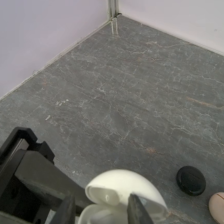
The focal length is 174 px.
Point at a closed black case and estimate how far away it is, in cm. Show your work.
Location: (191, 180)
Endpoints: (184, 192), (198, 169)
Span in the image = √((198 − 184)² + (192 − 169)²) = 27 px
Real span ≈ 4.8 cm
Distance = focal length × real span ÷ span in the image = 174 × 4.8 ÷ 27 = 30.9 cm
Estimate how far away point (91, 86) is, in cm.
50.8
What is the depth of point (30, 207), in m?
0.140
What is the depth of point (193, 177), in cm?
32.1
